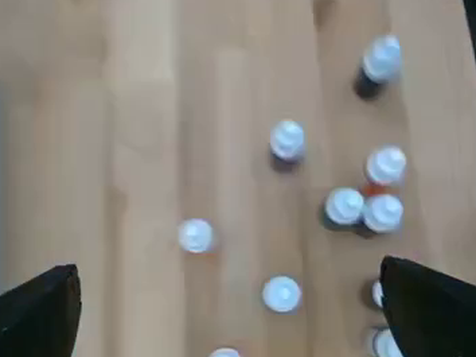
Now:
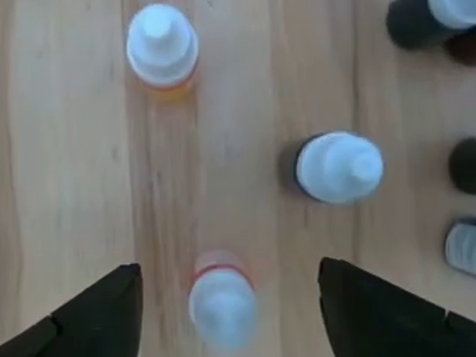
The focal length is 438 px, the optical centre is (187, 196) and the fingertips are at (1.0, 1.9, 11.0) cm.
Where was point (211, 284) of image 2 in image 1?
out of view
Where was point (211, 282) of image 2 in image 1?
out of view
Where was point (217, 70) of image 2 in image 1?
[228, 242]
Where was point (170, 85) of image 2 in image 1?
[199, 252]
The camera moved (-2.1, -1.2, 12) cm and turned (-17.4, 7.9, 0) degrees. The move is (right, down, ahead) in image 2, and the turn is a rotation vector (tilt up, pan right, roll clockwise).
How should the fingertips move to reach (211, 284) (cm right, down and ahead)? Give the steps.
Match in image 1: out of view, so can't triangulate
Depth by eye ≈ 10.6 cm
Right of the camera = (x − centre x) × depth / focal length = (211 − 187) × 10.6 / 438 = 0.6 cm
Down from the camera = (y − centre y) × depth / focal length = (284 − 196) × 10.6 / 438 = 2.1 cm
From the fingertips = (right, down, depth) − fingertips = (0.6, 2.1, 10.6) − (1.0, 1.9, 11.0) = (-0.4, 0.2, -0.4) cm
Between the fingers? yes
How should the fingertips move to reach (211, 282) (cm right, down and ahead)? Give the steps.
Match in image 1: out of view, so can't triangulate
Depth by eye ≈ 10.8 cm
Right of the camera = (x − centre x) × depth / focal length = (211 − 187) × 10.8 / 438 = 0.6 cm
Down from the camera = (y − centre y) × depth / focal length = (282 − 196) × 10.8 / 438 = 2.1 cm
From the fingertips = (right, down, depth) − fingertips = (0.6, 2.1, 10.8) − (1.0, 1.9, 11.0) = (-0.4, 0.2, -0.2) cm
Between the fingers? yes
